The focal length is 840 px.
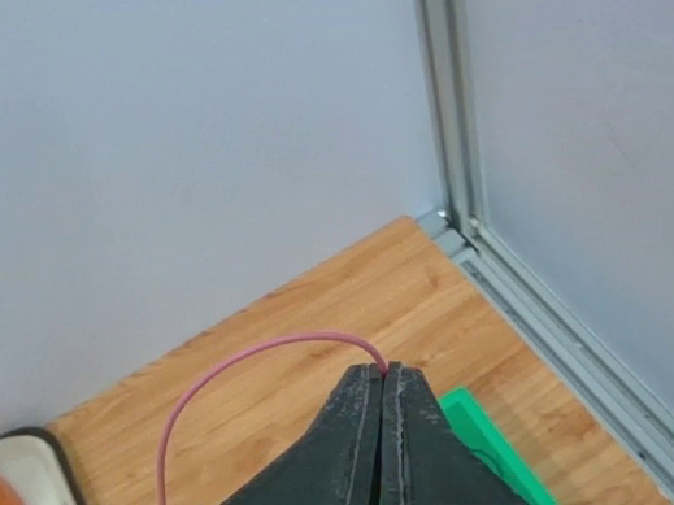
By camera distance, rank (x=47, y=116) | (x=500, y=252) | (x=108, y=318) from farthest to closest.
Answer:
(x=500, y=252), (x=108, y=318), (x=47, y=116)

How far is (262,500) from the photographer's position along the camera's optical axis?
0.087m

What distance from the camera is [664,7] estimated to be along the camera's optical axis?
0.451m

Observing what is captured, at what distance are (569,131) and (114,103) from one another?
323 millimetres

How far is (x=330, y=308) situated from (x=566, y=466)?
0.843 ft

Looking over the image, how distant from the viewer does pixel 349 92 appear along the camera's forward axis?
68.9 centimetres

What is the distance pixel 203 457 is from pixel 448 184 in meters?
0.344

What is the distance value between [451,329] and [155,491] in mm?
285

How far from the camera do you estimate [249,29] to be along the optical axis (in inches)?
23.81

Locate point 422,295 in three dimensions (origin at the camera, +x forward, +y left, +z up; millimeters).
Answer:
(760, -79, -40)

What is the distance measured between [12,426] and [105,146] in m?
0.286

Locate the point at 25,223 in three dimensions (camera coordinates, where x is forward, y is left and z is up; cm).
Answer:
(61.4, 22.3, 2.0)

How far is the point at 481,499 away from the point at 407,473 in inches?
0.45

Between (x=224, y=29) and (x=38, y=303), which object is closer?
(x=224, y=29)

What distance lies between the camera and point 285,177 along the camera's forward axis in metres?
0.713

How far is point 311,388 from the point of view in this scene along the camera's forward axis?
0.721m

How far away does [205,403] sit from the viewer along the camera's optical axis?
734 mm

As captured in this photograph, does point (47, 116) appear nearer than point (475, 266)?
Yes

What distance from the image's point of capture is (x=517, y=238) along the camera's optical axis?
31.20 inches

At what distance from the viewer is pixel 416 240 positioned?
80.2cm

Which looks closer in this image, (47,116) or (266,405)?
(47,116)

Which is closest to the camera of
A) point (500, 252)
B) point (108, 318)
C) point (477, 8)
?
point (477, 8)

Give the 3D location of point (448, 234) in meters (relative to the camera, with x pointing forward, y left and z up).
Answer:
(0.829, -0.112, 0.017)
